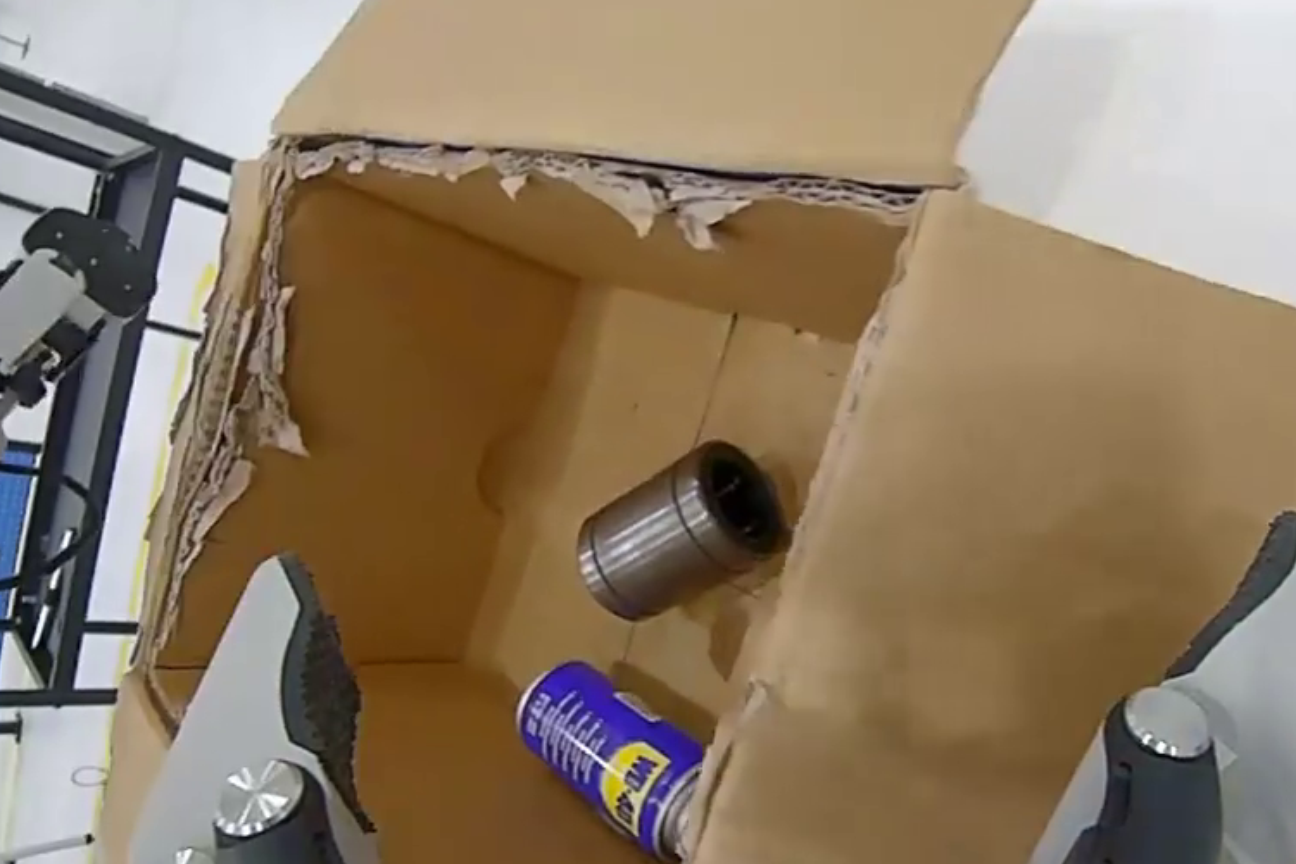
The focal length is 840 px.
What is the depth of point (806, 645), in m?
0.13
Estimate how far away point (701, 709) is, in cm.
35.1
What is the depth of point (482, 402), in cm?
41.2
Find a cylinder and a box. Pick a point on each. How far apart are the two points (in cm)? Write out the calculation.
Cylinder: at (675, 528), depth ≈ 31.5 cm
Box: at (413, 354), depth ≈ 38.2 cm
Offset across the image ≈ 14.8 cm
Depth offset = 38.2 - 31.5 = 6.7 cm
Distance = sqrt(offset across the image^2 + depth offset^2) = sqrt(14.8^2 + 6.7^2) = 16.2 cm
